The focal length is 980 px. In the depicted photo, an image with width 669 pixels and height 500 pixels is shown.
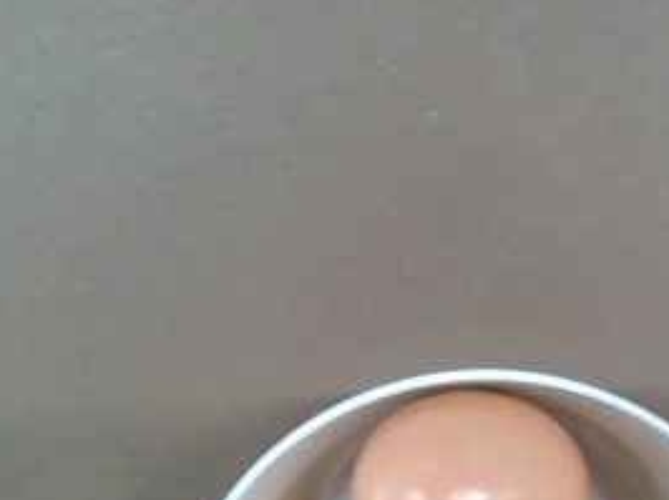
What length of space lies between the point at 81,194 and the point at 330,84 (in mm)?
60

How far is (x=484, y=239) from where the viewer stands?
21.7cm

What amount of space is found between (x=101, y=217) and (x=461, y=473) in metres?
0.103

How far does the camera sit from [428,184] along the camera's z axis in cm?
21.8

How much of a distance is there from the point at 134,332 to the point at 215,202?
0.114 ft

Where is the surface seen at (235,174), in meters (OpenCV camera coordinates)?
(-0.021, -0.016, 0.223)

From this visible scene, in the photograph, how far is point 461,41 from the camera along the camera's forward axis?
21.7 cm

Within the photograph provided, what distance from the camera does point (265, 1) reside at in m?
0.221

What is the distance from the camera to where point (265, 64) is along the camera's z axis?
221 millimetres

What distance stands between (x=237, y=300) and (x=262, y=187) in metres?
0.026

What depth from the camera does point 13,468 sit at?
0.230 metres

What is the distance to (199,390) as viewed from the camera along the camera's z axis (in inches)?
8.85

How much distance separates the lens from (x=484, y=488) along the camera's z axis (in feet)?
0.561

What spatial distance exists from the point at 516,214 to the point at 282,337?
0.194 ft

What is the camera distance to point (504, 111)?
0.216 m

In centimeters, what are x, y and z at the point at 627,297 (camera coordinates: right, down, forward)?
(6.6, 1.0, 21.3)

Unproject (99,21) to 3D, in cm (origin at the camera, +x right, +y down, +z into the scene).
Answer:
(-4.9, -4.8, 22.5)
